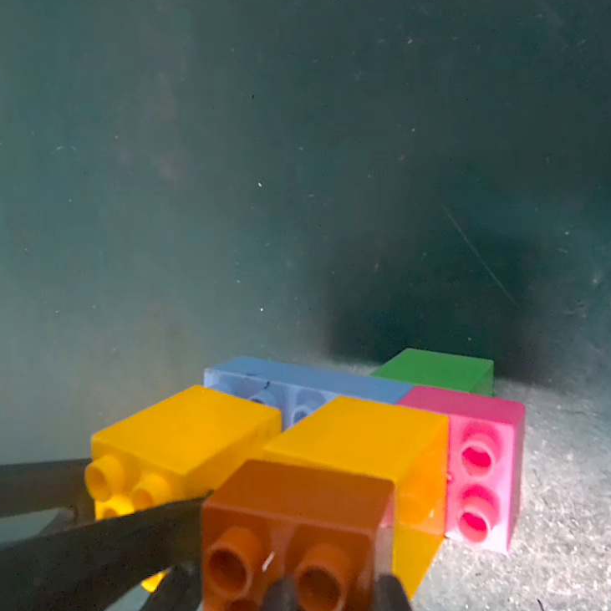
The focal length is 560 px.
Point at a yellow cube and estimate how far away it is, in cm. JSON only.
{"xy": [354, 437], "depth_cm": 11.9}
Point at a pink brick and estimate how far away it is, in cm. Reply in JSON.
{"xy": [483, 420], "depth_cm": 12.9}
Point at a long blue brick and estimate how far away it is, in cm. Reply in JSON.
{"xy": [293, 389], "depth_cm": 15.8}
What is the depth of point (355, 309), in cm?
21.4
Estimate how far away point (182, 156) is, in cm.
24.2
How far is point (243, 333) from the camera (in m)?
0.24
